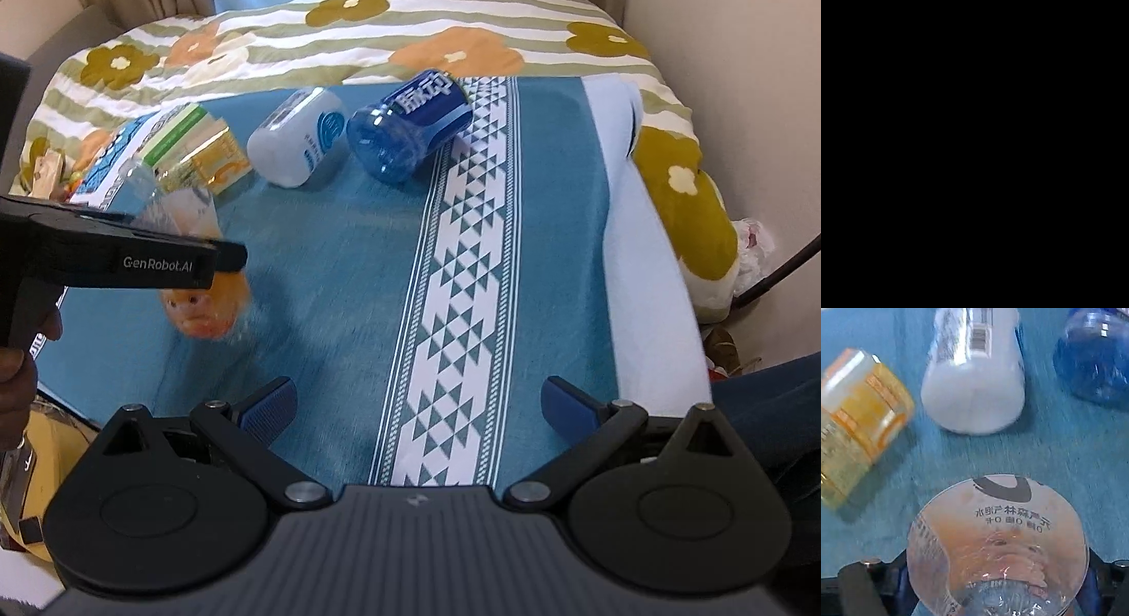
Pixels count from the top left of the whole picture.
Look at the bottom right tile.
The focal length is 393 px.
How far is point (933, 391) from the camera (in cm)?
21.6
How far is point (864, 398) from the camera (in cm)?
20.0
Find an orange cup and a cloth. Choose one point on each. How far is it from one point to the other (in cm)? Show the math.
Orange cup: pixel (999, 566), depth ≈ 11.7 cm
Cloth: pixel (1112, 472), depth ≈ 23.7 cm
Gap across the image ≈ 7.5 cm
Depth gap = 23.7 − 11.7 = 12.0 cm
Straight-line distance = √(gap across the image² + depth gap²) = √(7.5² + 12.0²) = 14.2 cm
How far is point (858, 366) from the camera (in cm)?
20.4
